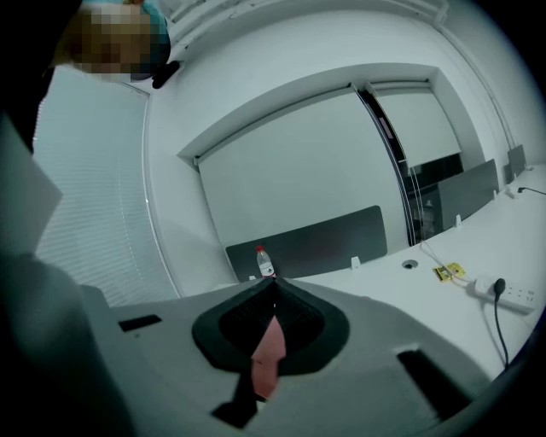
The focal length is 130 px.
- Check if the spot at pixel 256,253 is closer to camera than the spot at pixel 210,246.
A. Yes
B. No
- A
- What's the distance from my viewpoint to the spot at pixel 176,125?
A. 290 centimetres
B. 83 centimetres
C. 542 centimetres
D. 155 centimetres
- B
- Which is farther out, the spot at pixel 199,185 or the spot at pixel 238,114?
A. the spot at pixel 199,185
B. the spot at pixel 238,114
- A
